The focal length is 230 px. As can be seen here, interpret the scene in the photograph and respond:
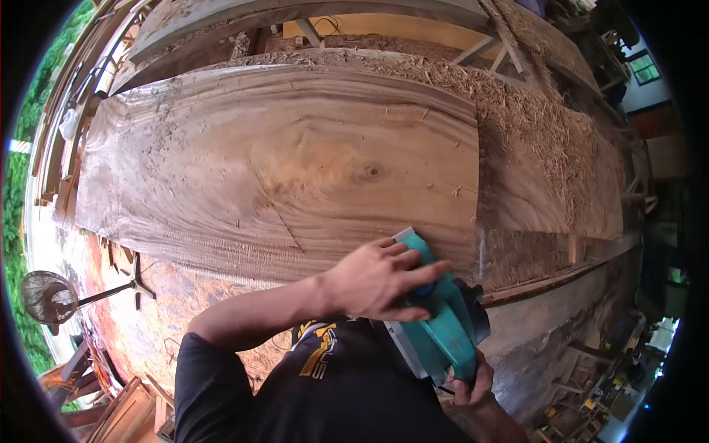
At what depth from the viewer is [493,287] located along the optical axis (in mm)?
1382

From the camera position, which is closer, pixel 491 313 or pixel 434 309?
pixel 434 309

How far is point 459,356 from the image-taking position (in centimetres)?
21.7

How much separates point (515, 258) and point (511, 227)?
4.301 feet

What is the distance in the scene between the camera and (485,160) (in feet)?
1.427

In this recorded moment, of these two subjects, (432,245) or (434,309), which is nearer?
(434,309)

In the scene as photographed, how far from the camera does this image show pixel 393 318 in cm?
26.2

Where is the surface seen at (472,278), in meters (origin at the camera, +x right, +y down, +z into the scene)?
(0.825, 0.361, 1.337)

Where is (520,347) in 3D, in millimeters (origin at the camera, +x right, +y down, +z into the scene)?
(1584, 1135, 1423)

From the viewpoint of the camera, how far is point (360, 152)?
1.236 feet

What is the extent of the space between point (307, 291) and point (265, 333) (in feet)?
0.301

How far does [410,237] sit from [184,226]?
0.424 metres

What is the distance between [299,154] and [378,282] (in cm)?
25.2

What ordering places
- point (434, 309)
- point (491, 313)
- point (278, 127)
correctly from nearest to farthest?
point (434, 309)
point (278, 127)
point (491, 313)

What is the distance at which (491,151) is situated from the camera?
43.5 cm

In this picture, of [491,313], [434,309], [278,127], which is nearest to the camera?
[434,309]

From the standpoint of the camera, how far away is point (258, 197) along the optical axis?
0.367 metres

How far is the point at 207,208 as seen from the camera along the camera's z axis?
363 mm

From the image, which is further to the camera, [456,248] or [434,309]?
[456,248]

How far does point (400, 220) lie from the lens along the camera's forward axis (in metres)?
0.380

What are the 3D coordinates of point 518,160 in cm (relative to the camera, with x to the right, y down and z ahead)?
(42.7, -16.2, 44.0)

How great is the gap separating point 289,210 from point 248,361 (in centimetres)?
151.3

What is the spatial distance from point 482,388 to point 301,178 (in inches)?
17.87
